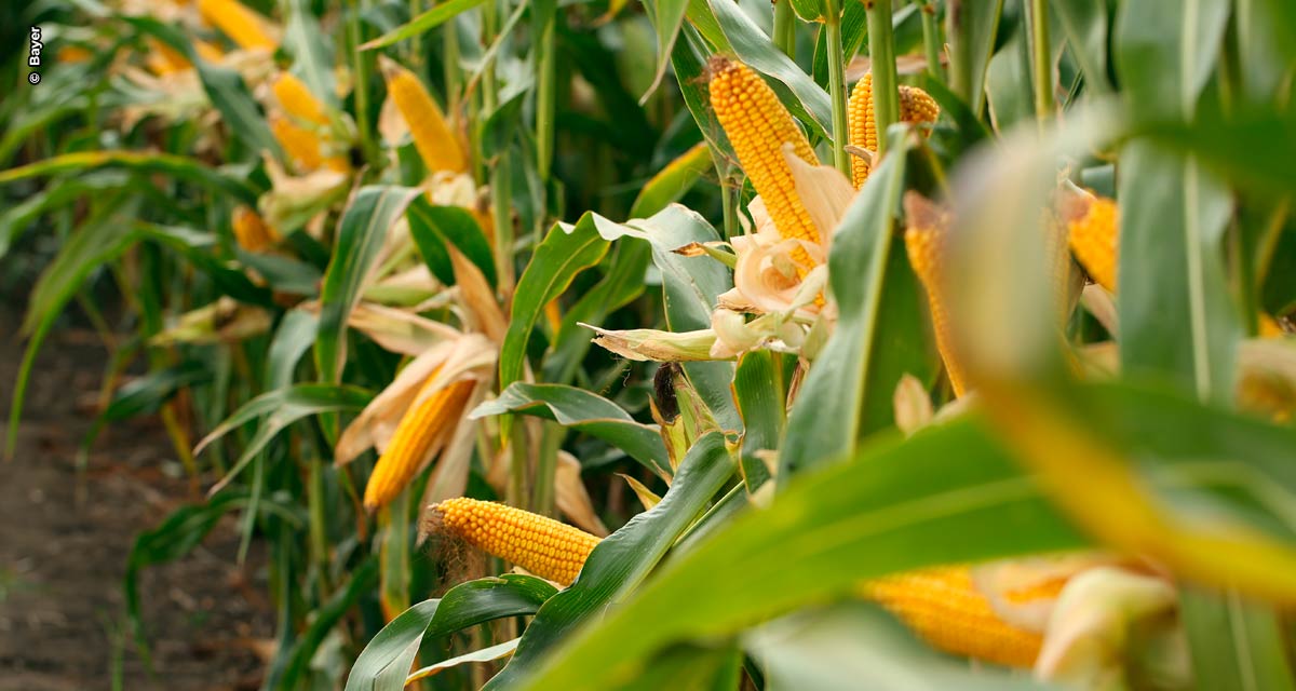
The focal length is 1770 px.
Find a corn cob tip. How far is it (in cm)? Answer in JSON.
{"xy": [514, 536], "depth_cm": 131.0}
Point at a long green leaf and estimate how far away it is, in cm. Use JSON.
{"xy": [621, 559], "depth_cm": 128.3}
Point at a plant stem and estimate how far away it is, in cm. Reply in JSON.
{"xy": [544, 100], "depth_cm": 197.5}
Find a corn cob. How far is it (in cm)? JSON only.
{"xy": [765, 148], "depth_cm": 117.5}
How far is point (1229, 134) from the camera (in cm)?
80.7
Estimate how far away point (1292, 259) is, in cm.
103.7
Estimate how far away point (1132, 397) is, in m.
0.845
